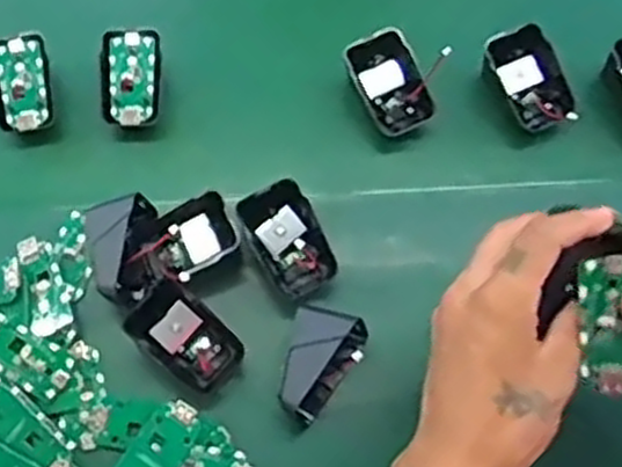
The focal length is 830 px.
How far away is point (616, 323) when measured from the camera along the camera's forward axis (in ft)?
1.374

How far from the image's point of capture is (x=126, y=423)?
1.661 feet

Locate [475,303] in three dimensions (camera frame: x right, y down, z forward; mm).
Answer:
(77, 33, 406)

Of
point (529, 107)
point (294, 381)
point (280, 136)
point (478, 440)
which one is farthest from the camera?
point (280, 136)

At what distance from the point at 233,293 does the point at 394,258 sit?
0.118 meters

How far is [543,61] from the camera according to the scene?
584mm

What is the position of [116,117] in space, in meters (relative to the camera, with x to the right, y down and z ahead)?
(-0.135, -0.080, 0.567)

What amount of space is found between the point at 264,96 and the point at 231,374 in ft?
1.172

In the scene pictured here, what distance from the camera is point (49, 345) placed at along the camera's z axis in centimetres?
50.8

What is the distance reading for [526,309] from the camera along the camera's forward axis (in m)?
0.398

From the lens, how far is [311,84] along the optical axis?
808mm

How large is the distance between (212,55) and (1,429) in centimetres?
41.8

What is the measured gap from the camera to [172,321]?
1.701 feet

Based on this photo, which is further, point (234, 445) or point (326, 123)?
point (326, 123)

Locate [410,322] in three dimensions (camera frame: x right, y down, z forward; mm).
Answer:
(61, 55, 526)

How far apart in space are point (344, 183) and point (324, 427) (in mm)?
369

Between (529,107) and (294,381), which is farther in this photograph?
(529,107)

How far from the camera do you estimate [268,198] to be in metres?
0.526

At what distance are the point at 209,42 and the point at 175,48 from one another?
0.106ft

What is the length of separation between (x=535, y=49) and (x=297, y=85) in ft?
0.915

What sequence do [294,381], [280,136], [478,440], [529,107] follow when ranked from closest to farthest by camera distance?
1. [478,440]
2. [294,381]
3. [529,107]
4. [280,136]

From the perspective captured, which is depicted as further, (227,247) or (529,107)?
(529,107)

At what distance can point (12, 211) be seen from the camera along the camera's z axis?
1.808ft
